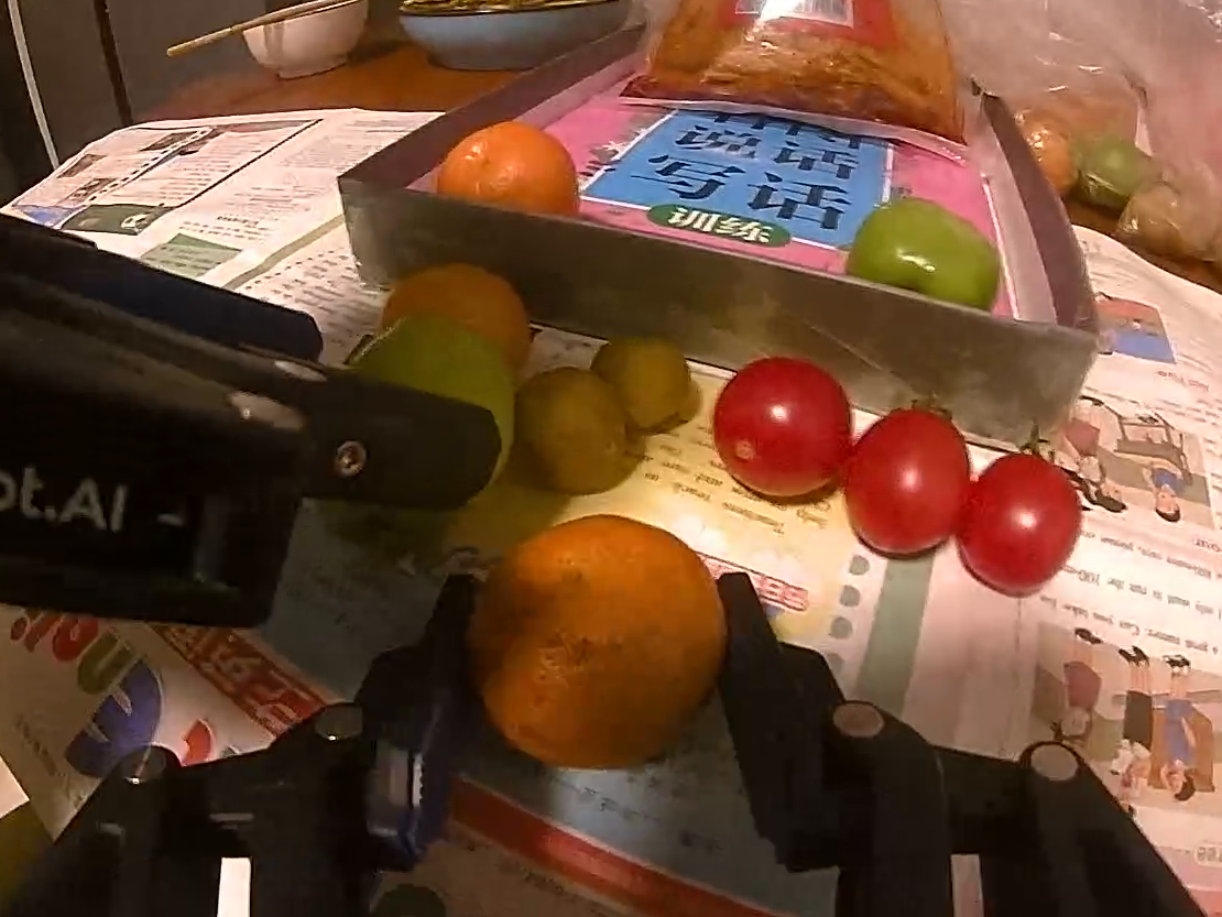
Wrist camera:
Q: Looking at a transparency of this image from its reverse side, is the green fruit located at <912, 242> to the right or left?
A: left
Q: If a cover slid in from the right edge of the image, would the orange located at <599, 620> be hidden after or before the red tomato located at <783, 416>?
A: after
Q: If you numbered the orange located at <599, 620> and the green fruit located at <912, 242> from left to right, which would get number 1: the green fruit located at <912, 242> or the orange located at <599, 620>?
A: the orange
